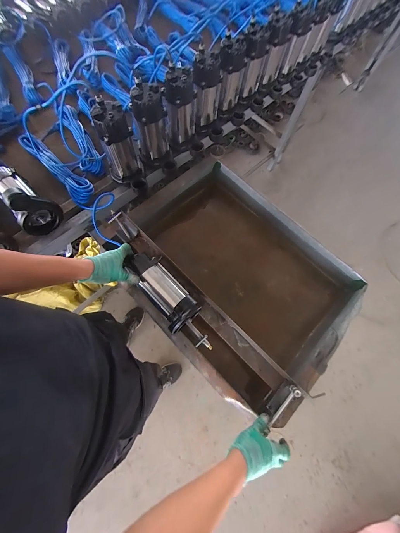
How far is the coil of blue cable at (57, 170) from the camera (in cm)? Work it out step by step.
Edges: (23, 133), (89, 200)
Physical size ~ 32.4 cm
Size in the image = sqrt((89 - 23)**2 + (200 - 133)**2) = 94 px
Focal length ~ 220 px
Distance from the camera = focal length * physical size / size in the image = 220 * 32.4 / 94 = 75.8 cm
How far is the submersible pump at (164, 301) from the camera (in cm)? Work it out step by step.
Edges: (141, 252), (210, 350)
Physical size ~ 32.3 cm
Size in the image = sqrt((210 - 141)**2 + (350 - 252)**2) = 120 px
Distance from the camera = focal length * physical size / size in the image = 220 * 32.3 / 120 = 59.2 cm
